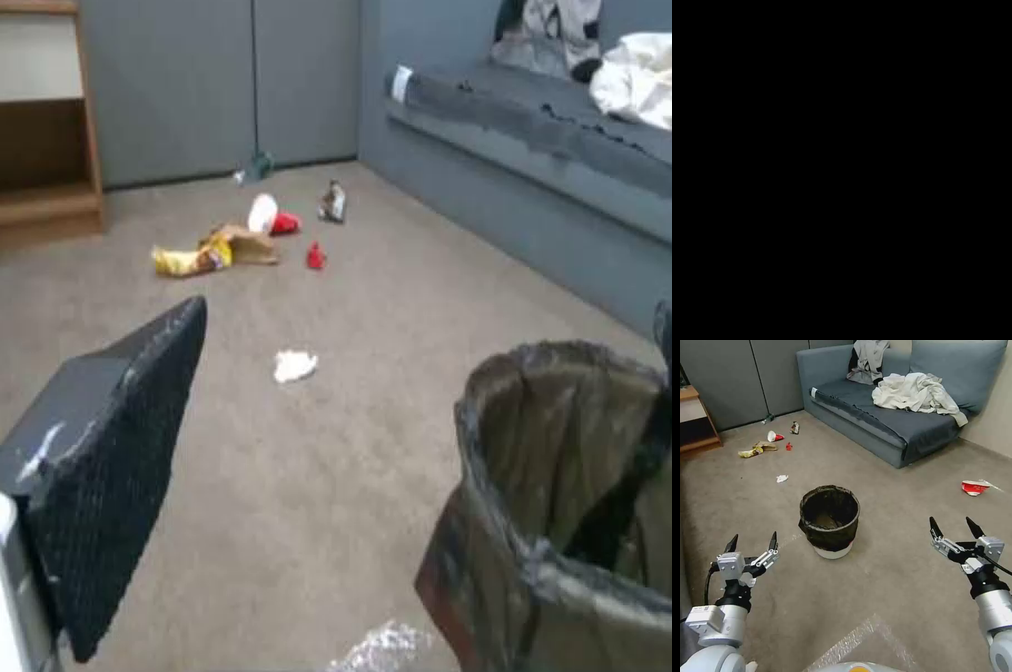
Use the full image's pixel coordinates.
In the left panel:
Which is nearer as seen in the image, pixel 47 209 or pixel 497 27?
pixel 47 209

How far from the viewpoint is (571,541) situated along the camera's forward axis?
0.543 m

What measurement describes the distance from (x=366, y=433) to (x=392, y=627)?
0.921ft

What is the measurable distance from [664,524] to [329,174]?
1491 millimetres

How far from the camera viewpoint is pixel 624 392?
500mm

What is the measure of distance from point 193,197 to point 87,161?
0.300 metres

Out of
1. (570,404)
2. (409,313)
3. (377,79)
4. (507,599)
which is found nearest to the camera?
(507,599)

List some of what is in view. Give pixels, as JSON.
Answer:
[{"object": "crinkly dark bag", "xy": [559, 535]}]

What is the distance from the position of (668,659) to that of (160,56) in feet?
5.366

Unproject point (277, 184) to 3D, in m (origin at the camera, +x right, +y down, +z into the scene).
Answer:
(-0.186, -0.360, 1.744)

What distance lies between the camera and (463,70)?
1.624 m

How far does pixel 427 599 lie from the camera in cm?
47.6

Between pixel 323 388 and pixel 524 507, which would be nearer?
pixel 524 507

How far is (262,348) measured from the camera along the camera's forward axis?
3.376ft

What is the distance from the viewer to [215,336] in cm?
105.4

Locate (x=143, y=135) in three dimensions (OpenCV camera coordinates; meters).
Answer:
(-0.567, -0.446, 1.631)

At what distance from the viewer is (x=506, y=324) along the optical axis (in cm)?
112.9

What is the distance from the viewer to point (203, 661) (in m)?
0.564
